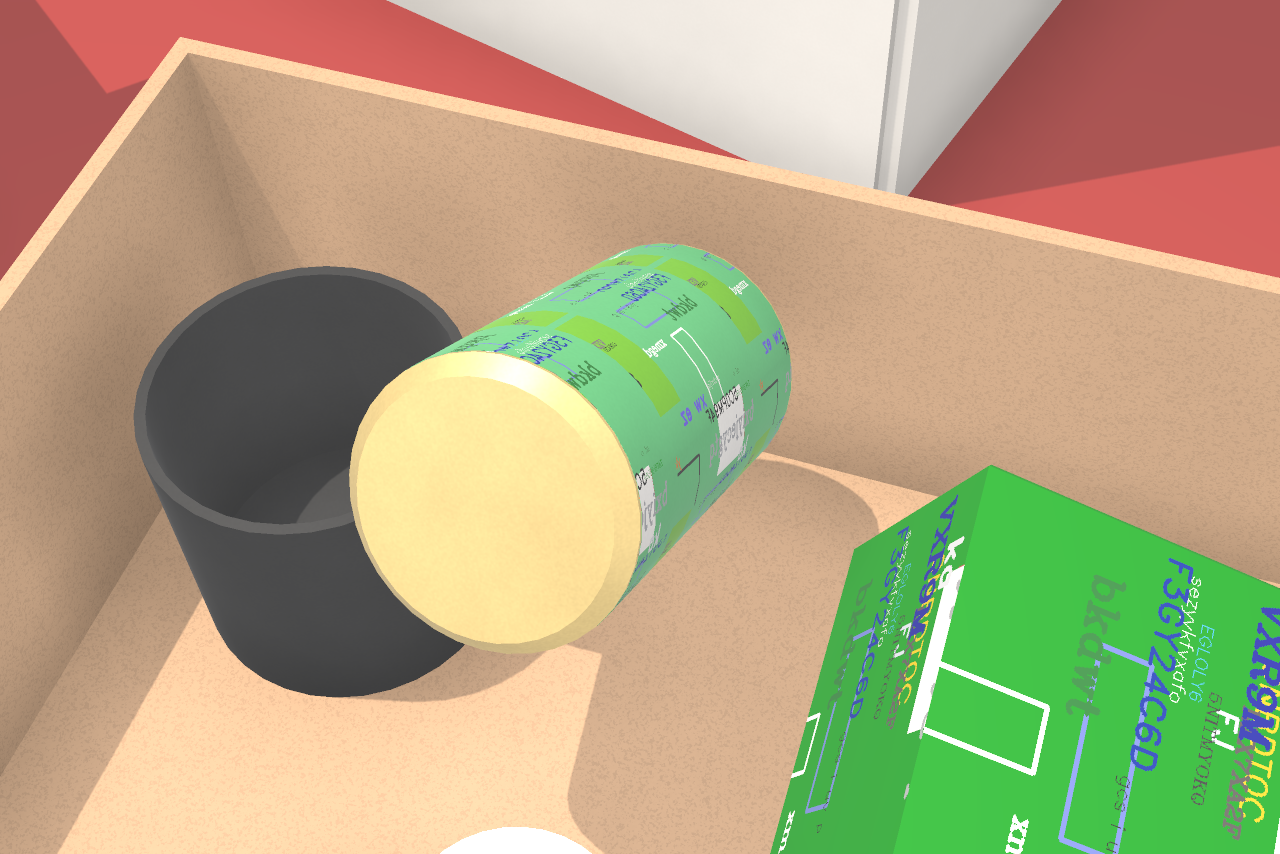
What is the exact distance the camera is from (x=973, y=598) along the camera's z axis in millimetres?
337

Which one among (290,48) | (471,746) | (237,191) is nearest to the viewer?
(471,746)

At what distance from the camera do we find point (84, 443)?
1.567 feet

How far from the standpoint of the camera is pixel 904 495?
1.725 feet

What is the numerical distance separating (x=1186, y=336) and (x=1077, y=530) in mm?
111

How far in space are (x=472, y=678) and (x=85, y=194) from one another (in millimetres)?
168

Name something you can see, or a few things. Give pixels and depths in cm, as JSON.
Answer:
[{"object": "mug", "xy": [282, 455], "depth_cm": 52.8}]

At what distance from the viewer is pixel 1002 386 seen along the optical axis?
0.48 metres

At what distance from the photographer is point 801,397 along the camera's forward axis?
1.671 ft

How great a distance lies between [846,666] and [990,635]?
52mm

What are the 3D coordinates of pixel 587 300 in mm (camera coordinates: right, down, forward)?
(-12, -28, 391)

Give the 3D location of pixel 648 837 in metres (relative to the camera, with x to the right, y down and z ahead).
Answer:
(0.002, 0.109, 0.462)

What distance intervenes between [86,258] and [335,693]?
0.14 m

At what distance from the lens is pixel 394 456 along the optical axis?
0.36 meters

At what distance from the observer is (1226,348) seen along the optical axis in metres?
0.44

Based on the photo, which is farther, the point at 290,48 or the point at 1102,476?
the point at 290,48

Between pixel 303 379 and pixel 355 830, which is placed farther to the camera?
pixel 303 379

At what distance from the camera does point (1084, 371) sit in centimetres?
46.0
